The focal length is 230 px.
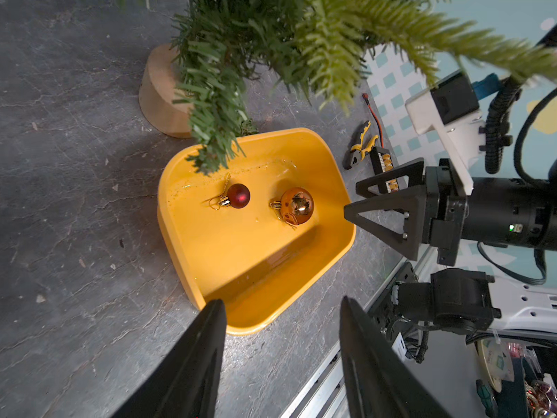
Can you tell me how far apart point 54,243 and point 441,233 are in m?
0.318

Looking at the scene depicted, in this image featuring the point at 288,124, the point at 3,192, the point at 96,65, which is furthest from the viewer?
the point at 288,124

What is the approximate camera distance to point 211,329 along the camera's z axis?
0.280 ft

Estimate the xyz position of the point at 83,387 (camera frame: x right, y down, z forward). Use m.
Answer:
(-0.147, 0.126, 0.175)

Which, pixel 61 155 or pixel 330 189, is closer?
pixel 61 155

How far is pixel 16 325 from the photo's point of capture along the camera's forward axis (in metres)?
0.160

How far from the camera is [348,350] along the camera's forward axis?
0.289ft

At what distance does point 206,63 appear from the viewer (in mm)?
109

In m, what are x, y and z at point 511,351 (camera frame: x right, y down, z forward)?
(0.761, 0.434, 0.788)

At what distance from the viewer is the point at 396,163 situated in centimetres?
68.1

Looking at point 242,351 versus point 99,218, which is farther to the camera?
point 242,351

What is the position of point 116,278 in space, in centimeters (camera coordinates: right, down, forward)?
(-14.2, 5.7, 20.3)

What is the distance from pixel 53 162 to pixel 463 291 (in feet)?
1.867

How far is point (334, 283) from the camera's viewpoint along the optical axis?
1.273 feet

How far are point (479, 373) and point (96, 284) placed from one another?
0.940 meters

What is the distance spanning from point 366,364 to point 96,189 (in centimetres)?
24.2

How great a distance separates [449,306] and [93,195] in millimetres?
520

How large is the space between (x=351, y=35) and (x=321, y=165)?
0.893ft

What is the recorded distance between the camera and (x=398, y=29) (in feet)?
0.277

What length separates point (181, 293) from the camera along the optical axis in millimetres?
234

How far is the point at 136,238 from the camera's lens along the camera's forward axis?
219mm

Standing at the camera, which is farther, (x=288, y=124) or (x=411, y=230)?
(x=288, y=124)

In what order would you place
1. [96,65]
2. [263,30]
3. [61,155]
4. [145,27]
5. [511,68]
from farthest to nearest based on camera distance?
1. [145,27]
2. [96,65]
3. [61,155]
4. [263,30]
5. [511,68]
